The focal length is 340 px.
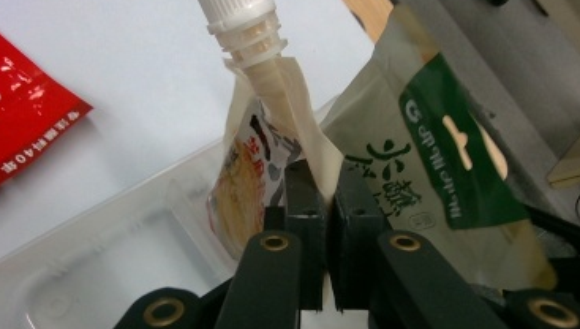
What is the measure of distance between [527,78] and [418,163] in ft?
5.341

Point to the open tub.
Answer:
(97,268)

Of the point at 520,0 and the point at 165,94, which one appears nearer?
the point at 165,94

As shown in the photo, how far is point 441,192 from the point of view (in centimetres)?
16.7

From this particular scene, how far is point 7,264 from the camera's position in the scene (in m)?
0.202

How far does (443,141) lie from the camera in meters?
0.154

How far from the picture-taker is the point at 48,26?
0.255 meters

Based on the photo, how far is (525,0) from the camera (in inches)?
64.34

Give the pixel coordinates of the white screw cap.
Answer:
(233, 0)

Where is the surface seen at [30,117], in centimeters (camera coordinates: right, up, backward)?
(-17.1, 3.1, -22.4)

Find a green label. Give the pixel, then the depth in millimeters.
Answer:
(436, 166), 166 millimeters

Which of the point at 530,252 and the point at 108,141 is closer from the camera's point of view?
the point at 530,252

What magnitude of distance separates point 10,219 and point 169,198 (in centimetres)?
9.5

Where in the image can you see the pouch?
(250, 173)

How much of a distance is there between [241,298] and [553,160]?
166.7cm

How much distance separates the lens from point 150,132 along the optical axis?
256mm

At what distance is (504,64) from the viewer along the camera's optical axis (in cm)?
143.3

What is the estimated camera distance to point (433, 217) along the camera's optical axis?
0.576 ft

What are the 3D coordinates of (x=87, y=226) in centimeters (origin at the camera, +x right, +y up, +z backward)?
(-13.2, -4.1, -22.3)

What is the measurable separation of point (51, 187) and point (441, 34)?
1.467m
